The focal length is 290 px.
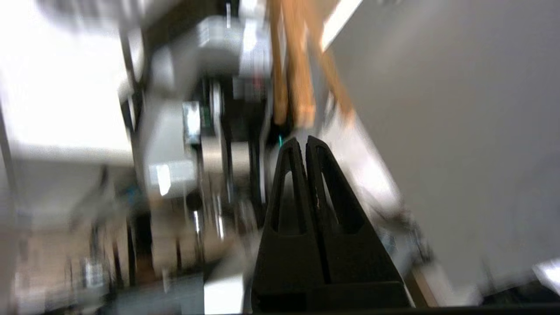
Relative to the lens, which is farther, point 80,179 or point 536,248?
point 80,179

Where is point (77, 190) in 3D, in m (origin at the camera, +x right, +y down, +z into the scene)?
(-0.826, 0.128, 1.172)

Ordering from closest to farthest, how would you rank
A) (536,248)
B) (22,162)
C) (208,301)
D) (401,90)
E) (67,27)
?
(536,248) < (401,90) < (208,301) < (67,27) < (22,162)

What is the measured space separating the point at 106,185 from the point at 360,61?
1.261 m

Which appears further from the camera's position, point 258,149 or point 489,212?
point 258,149

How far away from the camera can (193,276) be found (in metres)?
0.382

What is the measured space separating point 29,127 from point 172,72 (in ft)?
2.039

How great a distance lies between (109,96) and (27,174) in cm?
48.4

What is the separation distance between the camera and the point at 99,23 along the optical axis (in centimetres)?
70.2

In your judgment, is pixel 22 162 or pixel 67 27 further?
pixel 22 162

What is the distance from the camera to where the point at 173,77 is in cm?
60.0

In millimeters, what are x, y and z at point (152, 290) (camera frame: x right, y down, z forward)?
(-161, 168, 364)

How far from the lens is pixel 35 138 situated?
2.995ft

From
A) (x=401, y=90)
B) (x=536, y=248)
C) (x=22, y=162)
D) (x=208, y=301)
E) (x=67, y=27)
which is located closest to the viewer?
(x=536, y=248)

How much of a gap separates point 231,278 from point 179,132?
1.521 feet

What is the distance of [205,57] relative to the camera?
0.589 metres

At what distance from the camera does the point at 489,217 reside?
15.1cm

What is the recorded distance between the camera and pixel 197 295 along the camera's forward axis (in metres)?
0.375

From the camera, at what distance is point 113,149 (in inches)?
41.37

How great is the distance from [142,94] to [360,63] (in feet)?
1.783

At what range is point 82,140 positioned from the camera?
0.975m

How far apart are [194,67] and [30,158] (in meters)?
0.787

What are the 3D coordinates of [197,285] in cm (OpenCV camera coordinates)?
(-10.6, 16.5, 37.1)
